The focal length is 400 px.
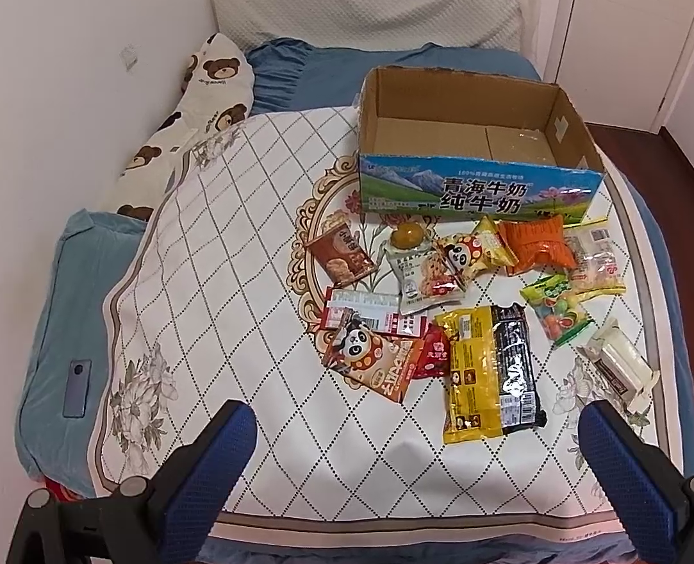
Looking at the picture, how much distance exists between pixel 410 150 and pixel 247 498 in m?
0.560

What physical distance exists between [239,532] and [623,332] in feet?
1.878

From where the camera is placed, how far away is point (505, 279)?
48.3 cm

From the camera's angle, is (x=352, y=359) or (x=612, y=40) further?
(x=612, y=40)

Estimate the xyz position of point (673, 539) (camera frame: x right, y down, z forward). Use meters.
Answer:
(0.070, 0.060, 0.051)

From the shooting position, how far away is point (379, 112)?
0.640 meters

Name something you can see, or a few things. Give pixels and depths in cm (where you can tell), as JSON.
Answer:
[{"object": "orange bag", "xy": [538, 243], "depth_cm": 47.0}, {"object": "blue cushion", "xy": [59, 339]}, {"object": "bear-print pillow", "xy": [189, 127], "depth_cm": 126.2}, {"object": "white wrapped bar", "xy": [618, 364], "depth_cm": 39.6}, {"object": "yellow-and-black packet", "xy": [486, 375], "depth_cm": 41.4}, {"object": "quilted bed cover", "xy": [207, 314], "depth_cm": 51.9}]

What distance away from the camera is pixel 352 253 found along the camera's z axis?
0.537 metres

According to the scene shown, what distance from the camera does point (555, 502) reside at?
0.369 metres

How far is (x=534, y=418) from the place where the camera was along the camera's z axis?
1.287 ft

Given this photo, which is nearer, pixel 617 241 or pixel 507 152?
pixel 617 241

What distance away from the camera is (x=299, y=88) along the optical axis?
1.393 metres

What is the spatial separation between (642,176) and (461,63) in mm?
1131

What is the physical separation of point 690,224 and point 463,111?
5.396 feet

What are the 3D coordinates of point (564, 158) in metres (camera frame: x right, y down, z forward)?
(0.344, -0.203, 0.543)

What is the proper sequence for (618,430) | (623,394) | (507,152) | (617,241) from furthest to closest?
(507,152)
(617,241)
(623,394)
(618,430)

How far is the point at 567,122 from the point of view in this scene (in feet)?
1.756

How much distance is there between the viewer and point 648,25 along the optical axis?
1.245 meters
